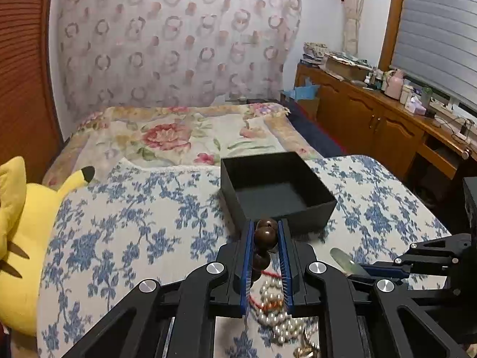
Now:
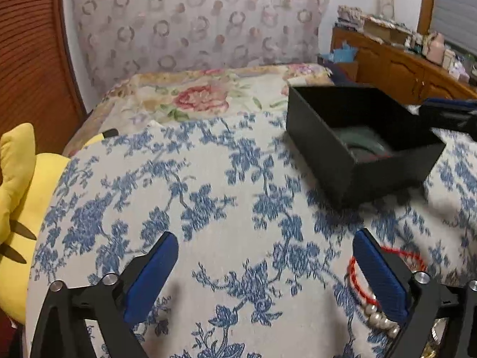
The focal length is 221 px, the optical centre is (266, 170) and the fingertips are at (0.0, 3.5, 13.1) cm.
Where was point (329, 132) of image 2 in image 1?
[237, 200]
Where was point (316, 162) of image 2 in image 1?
[234, 216]
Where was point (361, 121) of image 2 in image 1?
[283, 178]
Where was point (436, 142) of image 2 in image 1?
[331, 200]
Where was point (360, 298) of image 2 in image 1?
[254, 306]
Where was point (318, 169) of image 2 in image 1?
[235, 220]
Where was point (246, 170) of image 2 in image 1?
[189, 219]
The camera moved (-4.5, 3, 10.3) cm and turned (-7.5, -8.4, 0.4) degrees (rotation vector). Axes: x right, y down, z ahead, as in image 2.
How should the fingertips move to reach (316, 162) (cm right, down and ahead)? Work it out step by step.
In image 1: (234, 216)
Lens distortion: small
Corrected for the turn = (234, 216) rotated by (7.5, 8.4, -0.4) degrees = (267, 186)
Parallax in x = 267 - 316 = -49 px
Pixels from centre = 267 - 266 = 1 px
Depth = (focal length × move right - pixels from centre × move ahead) / parallax = (221 × (-4.5) - 1 × 10.3) / (-49) = (-994.5 - 10.3) / (-49) = -1004.8 / (-49) = 20.5 cm
Right of the camera = (x - centre x) × depth / focal length = (316 - 266) × 20.5 / 221 = 4.6 cm
Down from the camera = (y - centre y) × depth / focal length = (162 - 170) × 20.5 / 221 = -0.7 cm
From the fingertips = (right, down, depth) - fingertips = (4.6, -0.7, 20.5) - (0.0, 3.5, 13.1) = (4.6, -4.2, 7.4) cm
Between the fingers? no
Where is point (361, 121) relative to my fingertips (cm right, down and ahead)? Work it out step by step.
In image 1: (283, 178)
Lens distortion: too large to triangulate
Estimated depth ≈ 27.7 cm
Right of the camera ≈ 12.9 cm
Down from the camera ≈ -6.7 cm
From the fingertips = (right, down, depth) - fingertips = (12.9, -6.7, 27.7) - (0.0, 3.5, 13.1) = (12.9, -10.2, 14.6) cm
Between the fingers? no
